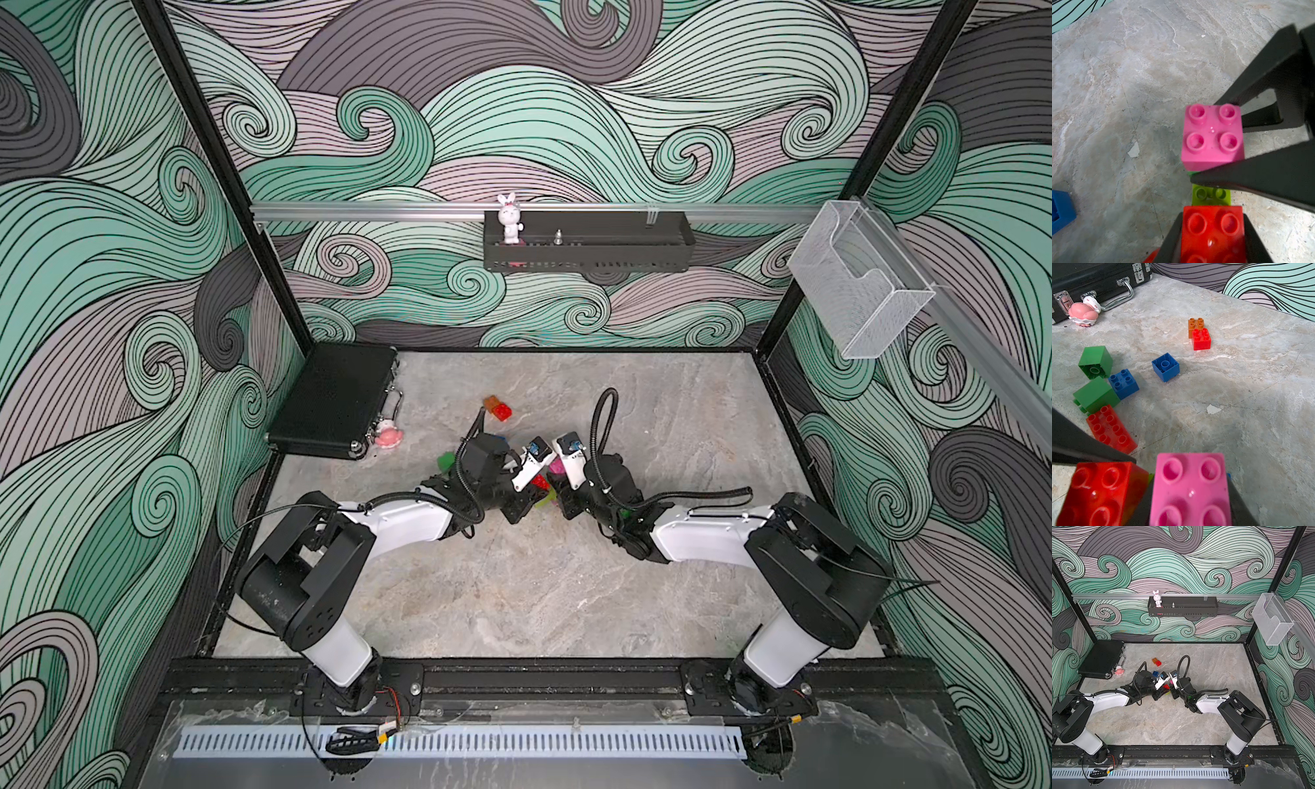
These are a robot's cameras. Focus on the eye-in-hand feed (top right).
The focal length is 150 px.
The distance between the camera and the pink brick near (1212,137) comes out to 7.8 centimeters.
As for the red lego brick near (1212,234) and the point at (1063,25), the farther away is the point at (1063,25).
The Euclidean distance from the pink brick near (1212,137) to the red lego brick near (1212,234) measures 4.7 centimeters.
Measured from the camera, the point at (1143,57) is 28.9 centimeters away.
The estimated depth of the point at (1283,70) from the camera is 6.6 centimeters.
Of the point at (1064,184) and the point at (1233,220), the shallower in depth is the point at (1233,220).
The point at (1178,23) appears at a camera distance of 32.3 centimeters.
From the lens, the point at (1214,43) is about 28.2 centimeters away.
